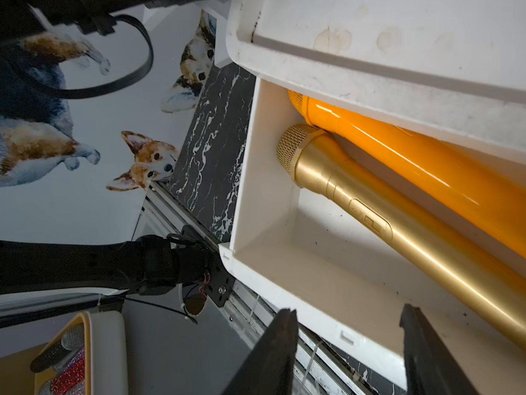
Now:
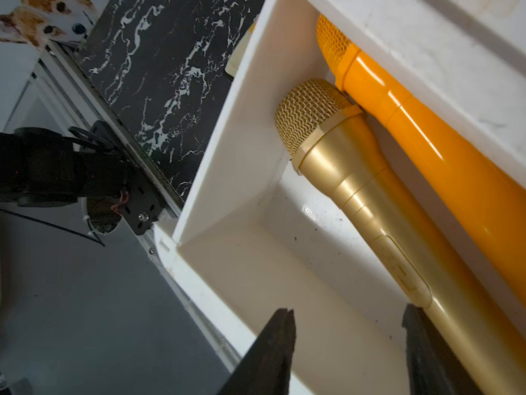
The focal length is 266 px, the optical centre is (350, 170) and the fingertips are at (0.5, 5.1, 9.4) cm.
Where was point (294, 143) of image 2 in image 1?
[287, 164]
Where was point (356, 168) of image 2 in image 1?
[327, 165]
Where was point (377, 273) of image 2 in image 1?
[375, 245]
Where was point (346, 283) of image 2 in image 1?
[354, 261]
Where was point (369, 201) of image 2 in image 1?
[337, 181]
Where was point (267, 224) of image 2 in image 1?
[295, 239]
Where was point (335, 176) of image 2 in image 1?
[316, 176]
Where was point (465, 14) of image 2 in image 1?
[332, 55]
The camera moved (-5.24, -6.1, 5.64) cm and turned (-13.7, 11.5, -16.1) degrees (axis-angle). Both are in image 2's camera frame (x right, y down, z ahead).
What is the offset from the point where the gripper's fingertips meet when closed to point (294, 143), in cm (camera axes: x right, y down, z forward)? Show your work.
In image 1: (287, 164)
Lens distortion: small
Without the rotation = (287, 164) rotated by (13.7, -11.5, 16.1) degrees = (237, 69)
Shift in y = 69 - 143 = -74 px
Pixels from centre = 69 - 170 = -101 px
Depth = (focal length * move down - pixels from centre * move ahead) / shift = (266 * (-6.1) - (-101) * 5.64) / (-74) = (-1622.6 - (-569.64)) / (-74) = -1052.96 / (-74) = 14.2 cm
Right of the camera = (x - centre x) * depth / focal length = (294 - 350) * 14.2 / 266 = -3.0 cm
Down from the camera = (y - centre y) * depth / focal length = (143 - 170) * 14.2 / 266 = -1.4 cm
From the fingertips = (right, down, depth) - fingertips = (-3.0, -1.4, 14.2) - (0.5, 5.1, 9.4) = (-3.5, -6.5, 4.8) cm
If I closed now, would that point be between the fingertips? no
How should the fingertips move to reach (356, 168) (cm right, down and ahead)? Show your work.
In image 1: (327, 165)
Lens distortion: small
Without the rotation = (327, 165) rotated by (13.7, -11.5, 16.1) degrees = (282, 84)
Shift in y = 84 - 168 = -84 px
Pixels from centre = 84 - 170 = -86 px
Depth = (focal length * move down - pixels from centre * move ahead) / shift = (266 * (-6.1) - (-86) * 5.64) / (-84) = (-1622.6 - (-485.04)) / (-84) = -1137.56 / (-84) = 13.5 cm
Right of the camera = (x - centre x) * depth / focal length = (356 - 350) * 13.5 / 266 = 0.3 cm
Down from the camera = (y - centre y) * depth / focal length = (168 - 170) * 13.5 / 266 = -0.1 cm
From the fingertips = (right, down, depth) - fingertips = (0.3, -0.1, 13.5) - (0.5, 5.1, 9.4) = (-0.2, -5.2, 4.1) cm
If I closed now, would that point be between the fingertips? no
